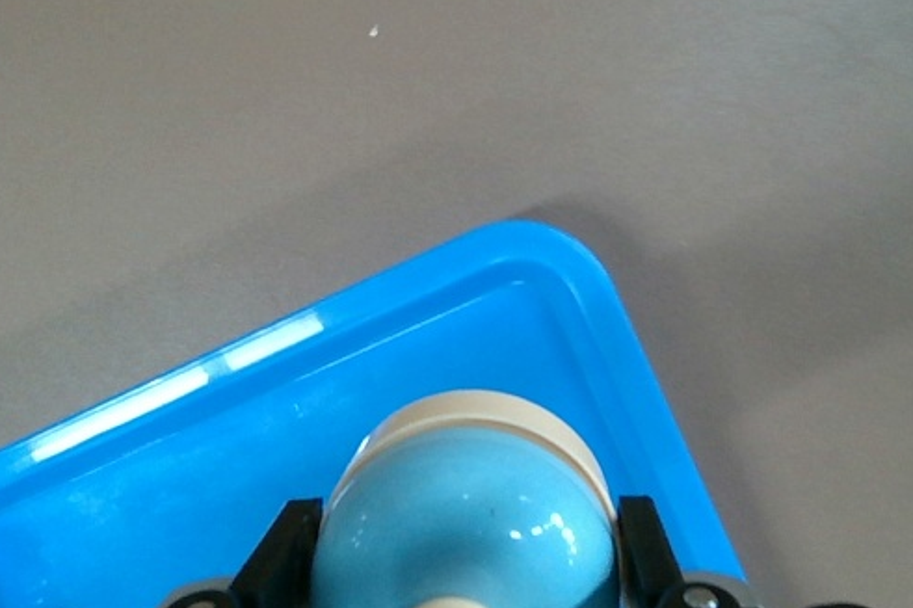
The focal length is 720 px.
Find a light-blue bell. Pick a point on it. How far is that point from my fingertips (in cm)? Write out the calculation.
Where the fingertips would meet: at (467, 527), depth ≈ 16.4 cm
Light-blue bell: at (467, 562), depth ≈ 12.0 cm
Ahead = object depth - fingertip depth = 12.0 - 16.4 = -4.4 cm
Right of the fingertips ≈ 0.3 cm
Down from the fingertips ≈ -1.0 cm
Straight-line distance = √(ahead² + right² + down²) = √((-4.4)² + 0.3² + (-1.0)²) = 4.5 cm
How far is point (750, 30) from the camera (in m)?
0.268
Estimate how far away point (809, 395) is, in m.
0.277
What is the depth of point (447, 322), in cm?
28.5
